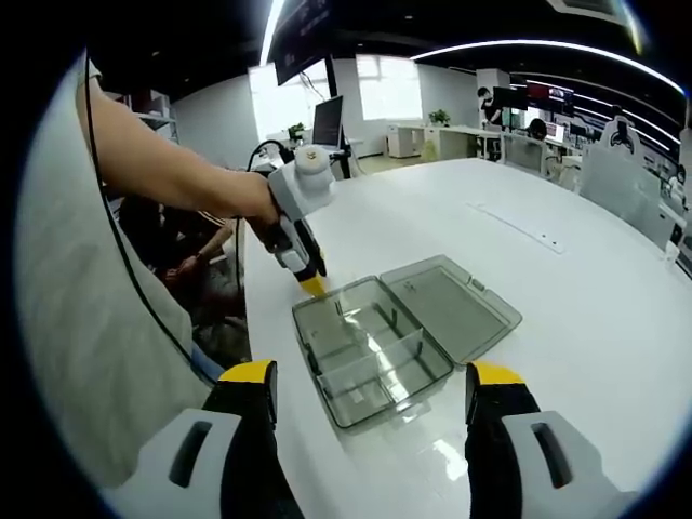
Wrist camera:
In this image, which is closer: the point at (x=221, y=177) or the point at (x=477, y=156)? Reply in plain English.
In the depth comparison of the point at (x=221, y=177) and the point at (x=477, y=156), the closer one is the point at (x=221, y=177).
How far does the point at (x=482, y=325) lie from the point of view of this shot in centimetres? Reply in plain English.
The camera is separated from the point at (x=482, y=325) by 24.2cm.
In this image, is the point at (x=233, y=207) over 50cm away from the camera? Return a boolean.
False
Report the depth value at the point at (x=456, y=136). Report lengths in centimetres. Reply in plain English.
In this image, the depth of the point at (x=456, y=136) is roughly 346.4cm.
